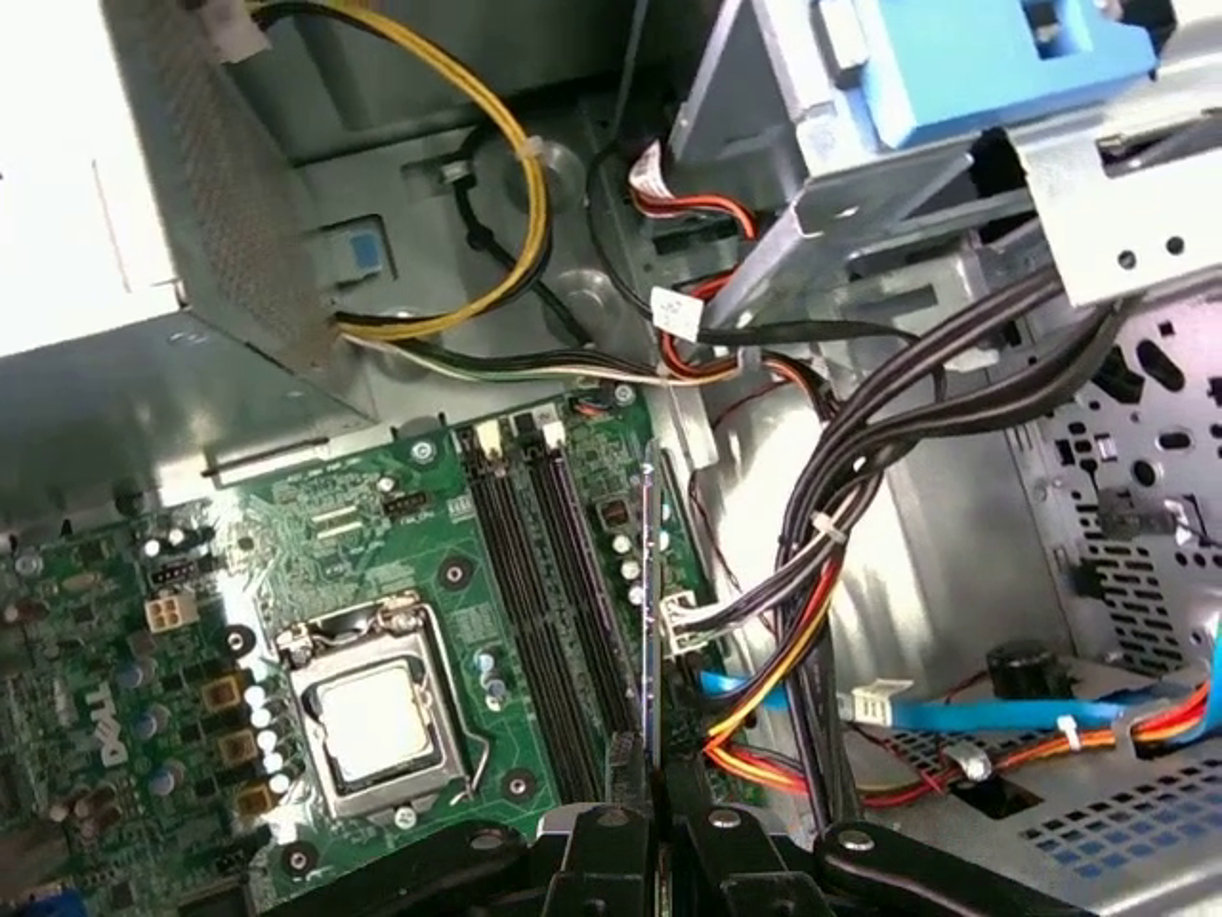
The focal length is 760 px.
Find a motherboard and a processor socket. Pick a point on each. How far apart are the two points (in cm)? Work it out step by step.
Motherboard: at (312, 667), depth: about 24.8 cm
Processor socket: at (371, 682), depth: about 24.9 cm
Gap in the image plane: about 2.0 cm
Depth gap = 24.9 - 24.8 = 0.1 cm
Total distance = sqrt(gap in the image plane^2 + depth gap^2) = sqrt(2.0^2 + 0.1^2) = 2.0 cm
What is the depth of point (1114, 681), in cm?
25.6
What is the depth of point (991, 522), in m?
0.303
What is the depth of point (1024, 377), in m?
0.179
